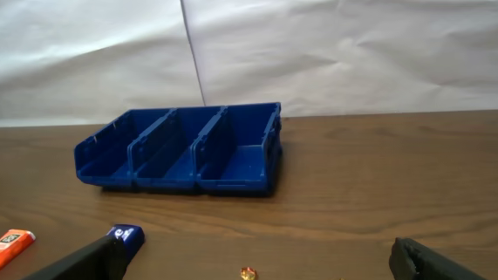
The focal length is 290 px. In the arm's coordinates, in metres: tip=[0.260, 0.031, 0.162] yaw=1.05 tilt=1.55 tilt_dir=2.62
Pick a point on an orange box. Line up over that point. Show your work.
Orange box: at (8, 251)
Where the gripper would land: below the image
Offset right in the image ~ -0.336 m
Offset up in the image ~ 0.164 m
Image right, in the arm's axes = (cos(yaw), sin(yaw)) = (cos(1.05), sin(1.05)) = (0.498, 0.867)
Image up, in the arm's axes = (-sin(yaw), cos(yaw)) = (-0.867, 0.498)
Move = offset right * image right + offset up * image up = -0.336 * (0.498, 0.867) + 0.164 * (-0.867, 0.498) = (-0.310, -0.210) m
Target = tip + move = (0.260, 0.031) + (-0.310, -0.210) = (-0.050, -0.179) m
Distance to move = sqrt((-0.310)**2 + (-0.210)**2) = 0.374 m
Already lined up (within 0.02 m)? 0.374 >= 0.02, so no
